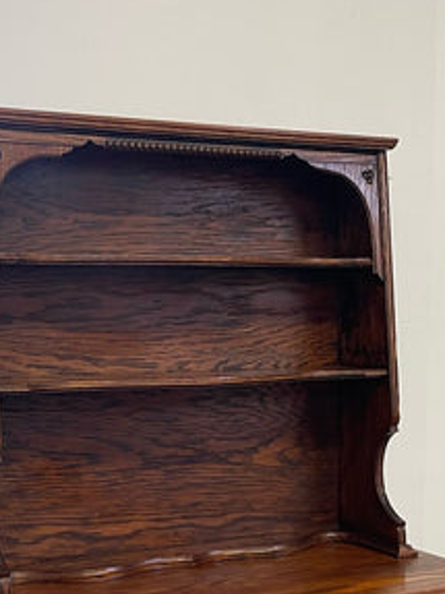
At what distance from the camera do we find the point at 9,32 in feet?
7.38

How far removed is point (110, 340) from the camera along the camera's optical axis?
2.23 metres

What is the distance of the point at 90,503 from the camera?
7.22ft

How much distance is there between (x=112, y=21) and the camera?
2.36 meters

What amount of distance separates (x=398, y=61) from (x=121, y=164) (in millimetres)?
796

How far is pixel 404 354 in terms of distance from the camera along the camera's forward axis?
2707mm

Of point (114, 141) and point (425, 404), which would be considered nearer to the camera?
point (114, 141)

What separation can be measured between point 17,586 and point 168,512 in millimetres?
357

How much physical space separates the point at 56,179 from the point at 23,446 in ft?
1.69

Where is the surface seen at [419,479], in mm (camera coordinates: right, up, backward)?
(483, -445, -2717)

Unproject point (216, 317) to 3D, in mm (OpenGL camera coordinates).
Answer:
(-13, -45, -2349)

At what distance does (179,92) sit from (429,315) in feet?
2.68

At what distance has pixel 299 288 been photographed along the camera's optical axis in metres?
2.44

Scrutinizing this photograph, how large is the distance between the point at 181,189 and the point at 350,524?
2.66ft

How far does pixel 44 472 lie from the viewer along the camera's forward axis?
2.16 m

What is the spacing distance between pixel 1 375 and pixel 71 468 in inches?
9.4

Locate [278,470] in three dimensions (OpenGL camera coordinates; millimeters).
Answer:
(121, -375, -2398)

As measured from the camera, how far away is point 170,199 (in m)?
2.31

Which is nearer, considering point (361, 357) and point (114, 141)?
point (114, 141)

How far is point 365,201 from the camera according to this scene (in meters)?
2.32
